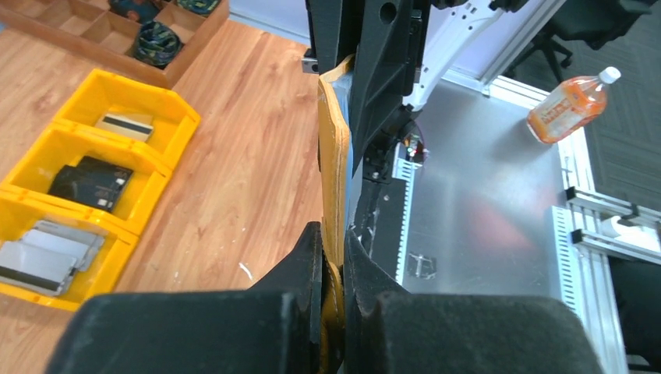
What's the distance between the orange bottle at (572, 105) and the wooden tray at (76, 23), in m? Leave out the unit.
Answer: 1.064
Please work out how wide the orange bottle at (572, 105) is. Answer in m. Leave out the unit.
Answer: 0.103
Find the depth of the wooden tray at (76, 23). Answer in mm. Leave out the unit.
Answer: 681
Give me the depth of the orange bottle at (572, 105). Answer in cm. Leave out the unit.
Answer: 73.2
